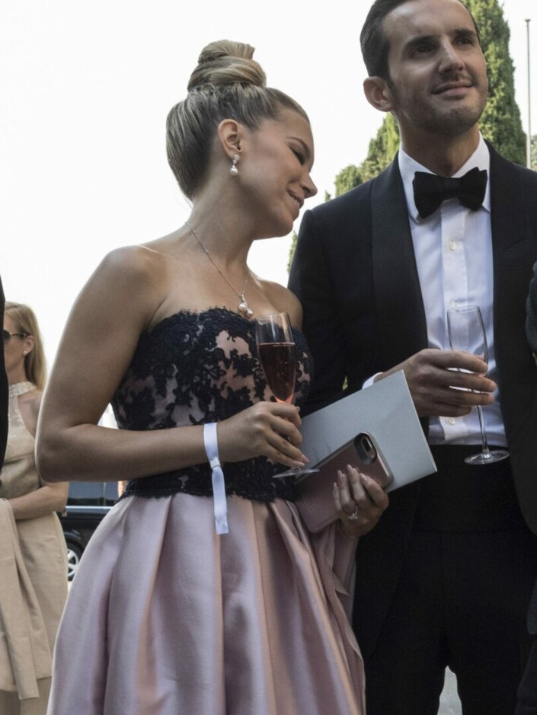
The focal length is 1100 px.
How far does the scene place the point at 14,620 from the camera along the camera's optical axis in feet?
16.8

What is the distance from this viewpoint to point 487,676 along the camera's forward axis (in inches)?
110

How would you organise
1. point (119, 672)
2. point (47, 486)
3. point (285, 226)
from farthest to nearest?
point (47, 486) → point (285, 226) → point (119, 672)

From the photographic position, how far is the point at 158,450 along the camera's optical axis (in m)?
2.70

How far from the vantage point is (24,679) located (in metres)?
5.04

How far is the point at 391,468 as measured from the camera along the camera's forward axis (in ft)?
8.67

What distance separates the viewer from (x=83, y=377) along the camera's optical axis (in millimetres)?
2745

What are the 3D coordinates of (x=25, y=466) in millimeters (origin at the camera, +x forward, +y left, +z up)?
(5534, 1217, -545)

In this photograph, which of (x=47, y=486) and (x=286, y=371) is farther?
(x=47, y=486)

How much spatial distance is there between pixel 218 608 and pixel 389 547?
0.52m

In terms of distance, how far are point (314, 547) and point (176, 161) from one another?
121cm

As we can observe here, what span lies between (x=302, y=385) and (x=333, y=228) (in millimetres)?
498

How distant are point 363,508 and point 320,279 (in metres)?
0.80

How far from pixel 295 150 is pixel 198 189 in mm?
312

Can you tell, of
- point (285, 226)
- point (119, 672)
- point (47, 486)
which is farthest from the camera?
point (47, 486)

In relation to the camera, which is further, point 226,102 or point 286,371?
point 226,102

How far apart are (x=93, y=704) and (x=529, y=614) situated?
1186 millimetres

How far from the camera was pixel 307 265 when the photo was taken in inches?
127

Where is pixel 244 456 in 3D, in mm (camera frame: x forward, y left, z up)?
(2633, 56, -236)

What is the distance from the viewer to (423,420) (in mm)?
2916

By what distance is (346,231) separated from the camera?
3193mm

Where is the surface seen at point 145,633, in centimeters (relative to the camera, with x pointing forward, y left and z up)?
(261, 29, -65)
